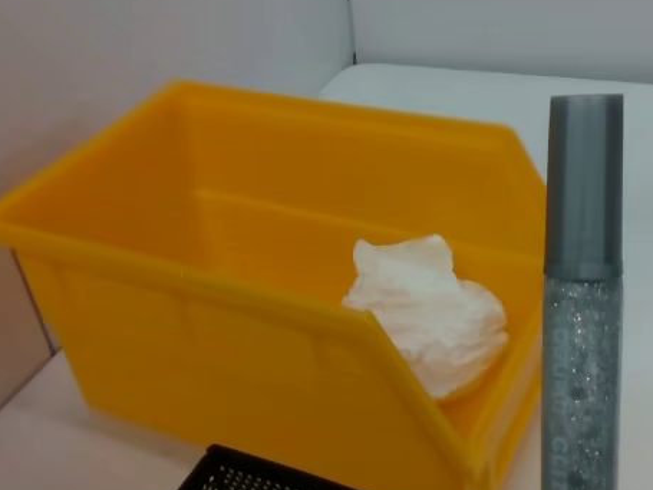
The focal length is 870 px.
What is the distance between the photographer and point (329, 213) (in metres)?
0.445

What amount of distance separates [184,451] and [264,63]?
0.321m

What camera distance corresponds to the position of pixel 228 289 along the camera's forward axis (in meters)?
0.310

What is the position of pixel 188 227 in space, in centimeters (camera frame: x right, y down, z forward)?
(-7.4, -0.9, 47.6)

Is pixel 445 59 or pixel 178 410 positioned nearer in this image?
pixel 178 410

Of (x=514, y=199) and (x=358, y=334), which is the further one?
(x=514, y=199)

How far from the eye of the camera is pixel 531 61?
0.709 metres

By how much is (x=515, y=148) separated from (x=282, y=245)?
5.72 inches

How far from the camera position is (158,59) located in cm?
52.2

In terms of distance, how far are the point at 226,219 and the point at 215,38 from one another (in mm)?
154

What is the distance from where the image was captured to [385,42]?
75.2cm

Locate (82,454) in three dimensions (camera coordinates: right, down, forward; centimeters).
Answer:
(-11.4, 9.8, 41.4)

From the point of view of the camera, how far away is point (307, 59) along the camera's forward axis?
694mm

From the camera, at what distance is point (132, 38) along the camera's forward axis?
0.497 m

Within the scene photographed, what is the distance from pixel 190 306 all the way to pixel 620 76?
1.576 ft

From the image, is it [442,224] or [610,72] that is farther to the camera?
[610,72]

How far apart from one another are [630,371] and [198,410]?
206 millimetres

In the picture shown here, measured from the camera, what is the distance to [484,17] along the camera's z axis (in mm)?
704

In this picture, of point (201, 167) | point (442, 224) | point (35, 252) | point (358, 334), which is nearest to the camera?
point (358, 334)

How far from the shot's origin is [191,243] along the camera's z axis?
1.578ft

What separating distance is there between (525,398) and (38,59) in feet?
0.925

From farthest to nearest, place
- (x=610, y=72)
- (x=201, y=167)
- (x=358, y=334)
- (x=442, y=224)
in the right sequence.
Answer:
(x=610, y=72), (x=201, y=167), (x=442, y=224), (x=358, y=334)

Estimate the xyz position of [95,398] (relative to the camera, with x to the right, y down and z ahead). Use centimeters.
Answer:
(-11.0, 7.4, 42.3)
